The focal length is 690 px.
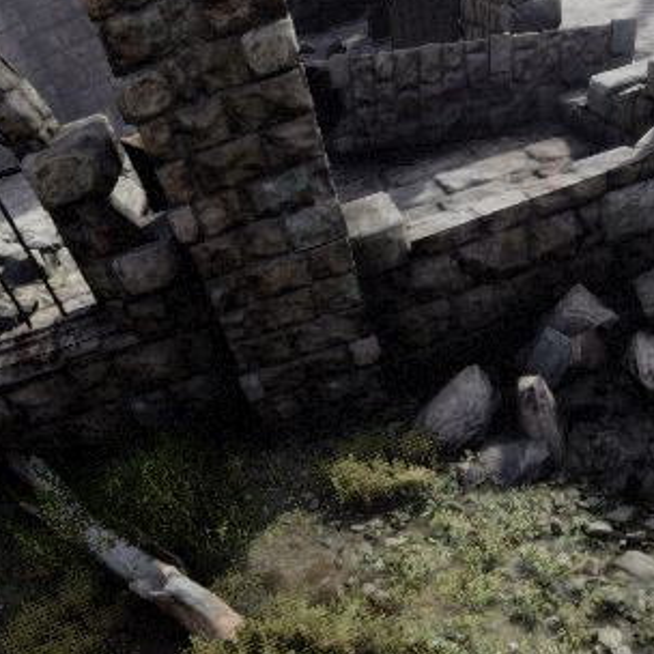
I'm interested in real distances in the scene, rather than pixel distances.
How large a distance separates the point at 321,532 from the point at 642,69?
23.7ft

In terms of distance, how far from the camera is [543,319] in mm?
6842

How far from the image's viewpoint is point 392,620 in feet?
14.9

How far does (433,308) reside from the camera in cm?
695

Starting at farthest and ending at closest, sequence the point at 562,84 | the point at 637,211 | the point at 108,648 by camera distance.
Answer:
1. the point at 562,84
2. the point at 637,211
3. the point at 108,648

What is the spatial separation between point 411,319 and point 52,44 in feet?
50.4

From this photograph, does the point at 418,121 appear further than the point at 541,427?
Yes

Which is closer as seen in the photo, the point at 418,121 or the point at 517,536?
the point at 517,536

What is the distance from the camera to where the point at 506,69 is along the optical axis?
11168 millimetres

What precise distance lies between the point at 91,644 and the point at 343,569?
1956 millimetres

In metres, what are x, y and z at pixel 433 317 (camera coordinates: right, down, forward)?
(1.03, -0.03, 6.99)

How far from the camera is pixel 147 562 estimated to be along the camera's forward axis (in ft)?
16.6

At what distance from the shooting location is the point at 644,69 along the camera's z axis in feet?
30.8

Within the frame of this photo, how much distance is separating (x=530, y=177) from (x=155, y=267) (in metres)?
5.47

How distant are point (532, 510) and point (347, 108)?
7.83 meters

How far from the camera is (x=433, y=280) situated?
6807mm

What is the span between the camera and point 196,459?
624 cm

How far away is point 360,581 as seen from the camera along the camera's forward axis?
4.94 m

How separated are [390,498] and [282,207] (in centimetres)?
258

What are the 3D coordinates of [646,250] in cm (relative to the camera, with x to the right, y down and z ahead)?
(301, -64, 698)

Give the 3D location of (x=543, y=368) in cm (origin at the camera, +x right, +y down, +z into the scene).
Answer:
(193, 44, 636)

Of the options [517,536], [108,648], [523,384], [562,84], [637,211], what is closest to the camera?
[108,648]

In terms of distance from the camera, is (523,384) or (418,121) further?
(418,121)
